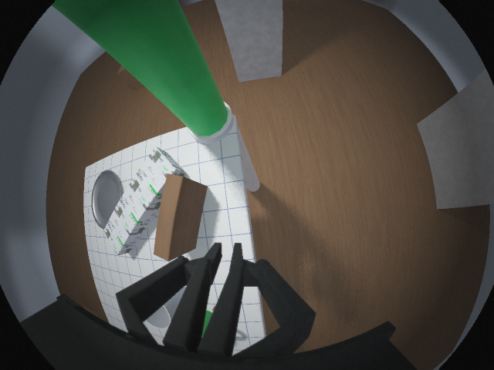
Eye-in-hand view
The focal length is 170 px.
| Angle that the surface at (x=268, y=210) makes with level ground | 0 deg |
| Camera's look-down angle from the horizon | 79 deg |
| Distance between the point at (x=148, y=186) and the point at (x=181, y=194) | 102 millimetres |
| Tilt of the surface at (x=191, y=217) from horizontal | 90 deg |
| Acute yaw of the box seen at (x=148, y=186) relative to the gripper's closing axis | 48 deg |
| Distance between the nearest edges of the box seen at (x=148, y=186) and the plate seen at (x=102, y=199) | 8 millimetres |
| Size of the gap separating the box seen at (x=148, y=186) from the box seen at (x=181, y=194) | 23 millimetres |
